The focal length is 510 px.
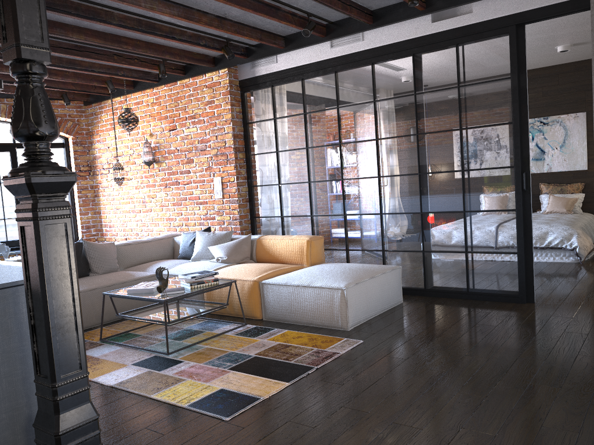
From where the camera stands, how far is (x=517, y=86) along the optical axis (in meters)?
4.32

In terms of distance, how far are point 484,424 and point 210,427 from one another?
51.2 inches

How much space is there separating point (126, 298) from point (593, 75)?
3786 millimetres

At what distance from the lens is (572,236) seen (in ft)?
20.4

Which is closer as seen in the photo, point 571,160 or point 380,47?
point 380,47

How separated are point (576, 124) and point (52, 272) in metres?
7.98

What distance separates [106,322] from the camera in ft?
15.7

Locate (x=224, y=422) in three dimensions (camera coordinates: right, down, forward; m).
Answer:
(-0.36, 0.99, 2.57)

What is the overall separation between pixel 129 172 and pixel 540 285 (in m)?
5.41

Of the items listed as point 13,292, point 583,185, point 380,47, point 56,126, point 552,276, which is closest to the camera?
point 56,126

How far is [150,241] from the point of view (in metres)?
6.10

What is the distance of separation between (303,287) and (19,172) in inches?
106

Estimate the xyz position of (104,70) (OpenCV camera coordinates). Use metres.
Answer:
(-2.24, -1.81, 5.99)

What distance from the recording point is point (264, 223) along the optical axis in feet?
20.1

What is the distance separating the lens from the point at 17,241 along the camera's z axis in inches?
293

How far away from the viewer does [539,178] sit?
8.18 meters

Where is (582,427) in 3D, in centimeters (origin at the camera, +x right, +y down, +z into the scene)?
(126, 90, 228)

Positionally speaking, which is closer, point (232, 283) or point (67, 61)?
point (232, 283)

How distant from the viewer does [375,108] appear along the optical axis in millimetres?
5122

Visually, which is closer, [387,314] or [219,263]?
[387,314]

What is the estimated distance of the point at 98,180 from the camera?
7706 mm

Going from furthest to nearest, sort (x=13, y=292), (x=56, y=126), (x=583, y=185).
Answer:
1. (x=583, y=185)
2. (x=13, y=292)
3. (x=56, y=126)

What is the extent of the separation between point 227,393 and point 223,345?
95 centimetres
